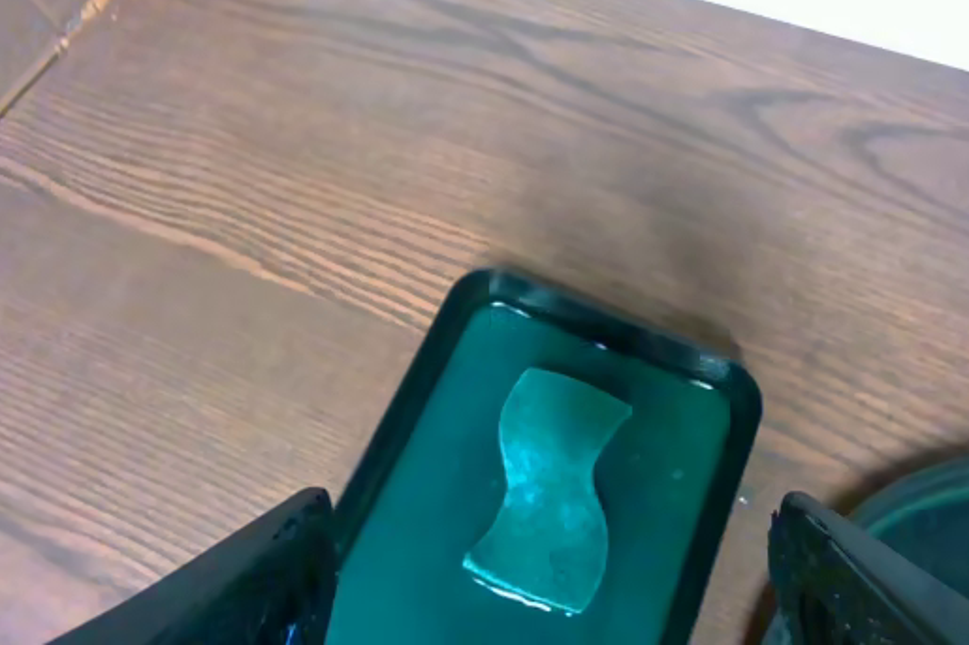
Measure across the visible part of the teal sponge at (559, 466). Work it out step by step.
Actual span: about 11.7 cm
Edges: (524, 603), (581, 383)
Span in pixels = sqrt((581 - 524)^2 + (603 - 383)^2) = 227 px
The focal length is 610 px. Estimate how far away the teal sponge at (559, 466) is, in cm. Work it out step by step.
Depth = focal length * actual span / span in pixels = 610 * 11.7 / 227 = 31.4 cm
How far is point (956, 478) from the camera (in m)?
0.35
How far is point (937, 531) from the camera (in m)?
0.34
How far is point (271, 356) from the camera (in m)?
0.39
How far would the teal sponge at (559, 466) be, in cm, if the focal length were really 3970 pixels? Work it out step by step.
Depth = focal length * actual span / span in pixels = 3970 * 11.7 / 227 = 204.6 cm
